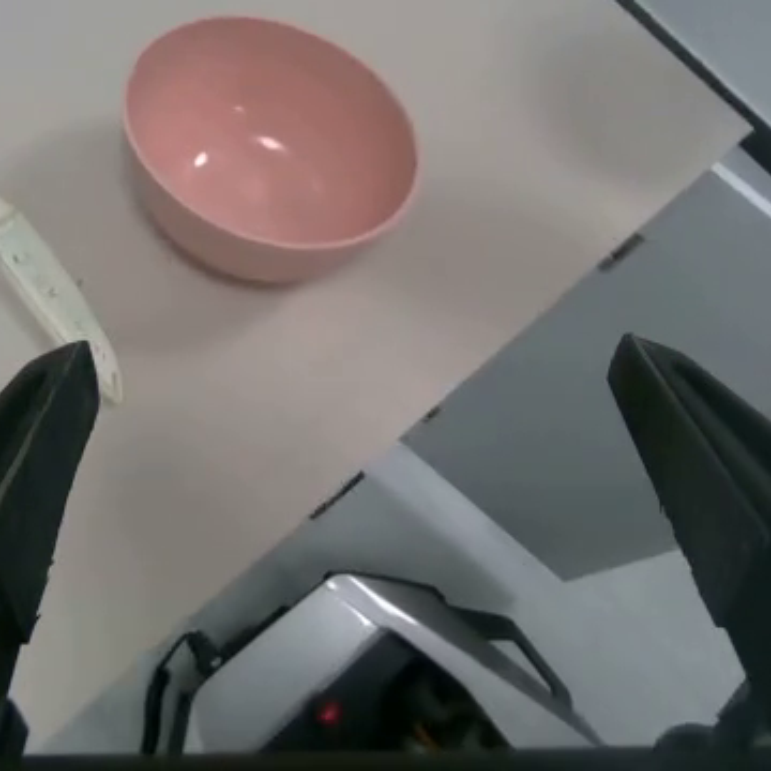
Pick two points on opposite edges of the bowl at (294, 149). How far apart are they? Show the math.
True size ≈ 14.1 cm
Edge pixels: (131, 149), (416, 149)
Apparent size = 416 - 131 = 285 px
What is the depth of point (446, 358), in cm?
39.4
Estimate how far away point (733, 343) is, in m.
0.683
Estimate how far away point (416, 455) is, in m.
1.135
